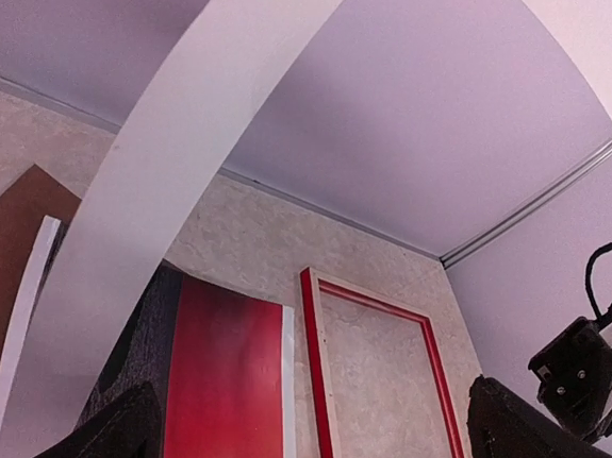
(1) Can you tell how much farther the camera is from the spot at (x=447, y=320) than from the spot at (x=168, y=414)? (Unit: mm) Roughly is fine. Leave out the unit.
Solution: 509
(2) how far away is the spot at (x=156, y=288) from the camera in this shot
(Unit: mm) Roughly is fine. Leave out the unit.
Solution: 373
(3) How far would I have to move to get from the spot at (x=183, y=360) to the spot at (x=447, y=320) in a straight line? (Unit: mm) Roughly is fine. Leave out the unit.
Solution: 651
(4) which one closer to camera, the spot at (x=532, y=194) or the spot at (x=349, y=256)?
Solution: spot at (x=349, y=256)
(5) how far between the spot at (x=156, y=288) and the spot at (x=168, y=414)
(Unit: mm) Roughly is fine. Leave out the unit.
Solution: 133
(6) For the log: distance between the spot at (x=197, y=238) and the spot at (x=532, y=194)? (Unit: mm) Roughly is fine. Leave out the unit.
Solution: 831
